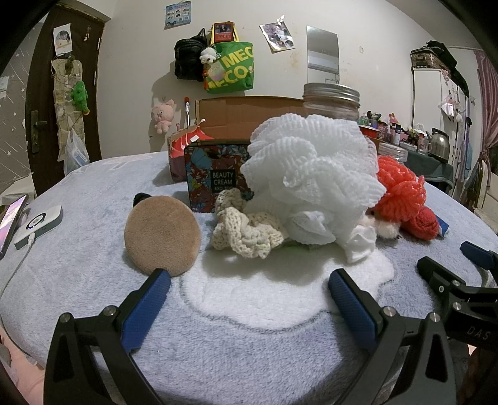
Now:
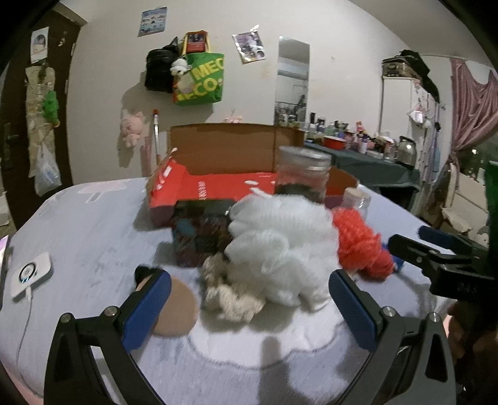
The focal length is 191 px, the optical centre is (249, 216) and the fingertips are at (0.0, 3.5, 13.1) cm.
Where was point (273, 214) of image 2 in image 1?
[296, 122]
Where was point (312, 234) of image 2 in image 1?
[345, 143]
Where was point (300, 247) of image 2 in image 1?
[330, 156]
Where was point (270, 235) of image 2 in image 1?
[293, 139]
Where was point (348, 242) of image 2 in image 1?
[389, 182]
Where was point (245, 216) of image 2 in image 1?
[265, 134]
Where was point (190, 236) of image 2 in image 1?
[206, 170]
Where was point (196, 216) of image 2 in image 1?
[214, 146]
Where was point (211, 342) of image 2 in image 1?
[209, 288]
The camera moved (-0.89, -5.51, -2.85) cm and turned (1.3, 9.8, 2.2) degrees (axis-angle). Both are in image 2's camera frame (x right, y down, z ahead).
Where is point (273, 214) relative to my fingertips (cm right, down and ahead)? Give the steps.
Same point in image 1: (296, 122)
Lens distortion: too large to triangulate
Depth ≈ 14.1 cm
Right of the camera = (x − centre x) × depth / focal length = (273 − 249) × 14.1 / 191 = 1.8 cm
Down from the camera = (y − centre y) × depth / focal length = (214 − 216) × 14.1 / 191 = -0.1 cm
From the fingertips = (right, down, depth) − fingertips = (1.8, -0.1, 14.1) − (0.0, 3.5, 13.1) = (1.8, -3.6, 1.0) cm
Between the fingers? no
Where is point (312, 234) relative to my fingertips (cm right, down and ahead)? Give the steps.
Same point in image 1: (345, 143)
Lens distortion: too large to triangulate
Depth ≈ 13.3 cm
Right of the camera ≈ 4.6 cm
Down from the camera ≈ 1.3 cm
From the fingertips = (right, down, depth) − fingertips = (4.6, 1.3, 13.3) − (0.0, 3.5, 13.1) = (4.6, -2.2, 0.2) cm
Between the fingers? no
